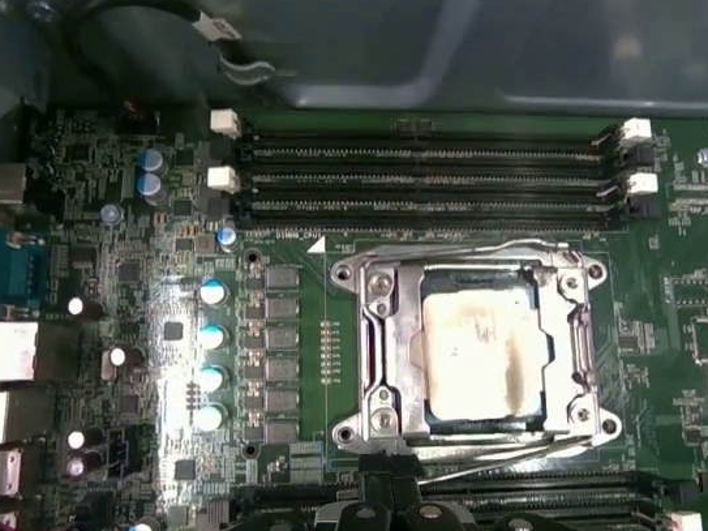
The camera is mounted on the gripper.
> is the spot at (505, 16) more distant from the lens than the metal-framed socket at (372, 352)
no
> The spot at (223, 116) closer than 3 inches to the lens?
no
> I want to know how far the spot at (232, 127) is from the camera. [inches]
7.0 inches
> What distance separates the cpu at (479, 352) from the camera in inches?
7.0 inches
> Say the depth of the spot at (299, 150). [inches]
7.7 inches
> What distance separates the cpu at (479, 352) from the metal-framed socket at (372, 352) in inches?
1.5 inches
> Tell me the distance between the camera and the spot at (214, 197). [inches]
7.0 inches
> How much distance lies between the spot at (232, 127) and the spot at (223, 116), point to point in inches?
0.2 inches
